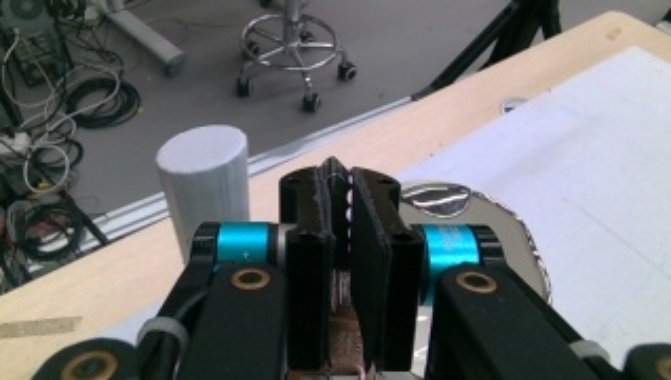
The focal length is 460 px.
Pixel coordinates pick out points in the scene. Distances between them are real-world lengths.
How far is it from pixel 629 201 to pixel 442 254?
18.46 inches

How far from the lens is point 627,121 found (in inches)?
21.75

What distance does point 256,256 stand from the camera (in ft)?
0.278

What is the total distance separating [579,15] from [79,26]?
6.653 feet

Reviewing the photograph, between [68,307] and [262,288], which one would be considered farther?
[68,307]

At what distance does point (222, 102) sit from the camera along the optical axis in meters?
1.439

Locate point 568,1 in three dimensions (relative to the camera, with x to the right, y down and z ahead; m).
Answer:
(1.031, -0.843, 2.131)

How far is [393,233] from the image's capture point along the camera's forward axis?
8.5 centimetres

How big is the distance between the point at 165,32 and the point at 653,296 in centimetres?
166.2

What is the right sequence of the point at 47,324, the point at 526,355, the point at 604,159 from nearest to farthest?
1. the point at 526,355
2. the point at 47,324
3. the point at 604,159

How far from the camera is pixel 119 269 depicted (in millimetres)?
372

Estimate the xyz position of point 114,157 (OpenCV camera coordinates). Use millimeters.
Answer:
(-628, -93, 1247)

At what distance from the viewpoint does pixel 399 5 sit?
1.951 meters

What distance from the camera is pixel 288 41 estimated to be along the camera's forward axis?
56.60 inches

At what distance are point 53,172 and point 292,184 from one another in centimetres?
129.0

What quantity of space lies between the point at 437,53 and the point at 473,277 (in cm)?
180.0

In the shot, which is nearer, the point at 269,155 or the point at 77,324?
the point at 77,324

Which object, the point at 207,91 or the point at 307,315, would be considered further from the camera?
the point at 207,91

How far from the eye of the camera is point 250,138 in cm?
136.0

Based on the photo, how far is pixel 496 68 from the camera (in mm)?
626

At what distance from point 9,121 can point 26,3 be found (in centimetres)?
33.8

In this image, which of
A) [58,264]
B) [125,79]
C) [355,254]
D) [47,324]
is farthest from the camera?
[125,79]

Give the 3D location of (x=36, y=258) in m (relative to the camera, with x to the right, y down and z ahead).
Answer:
(-0.695, 0.160, 1.000)
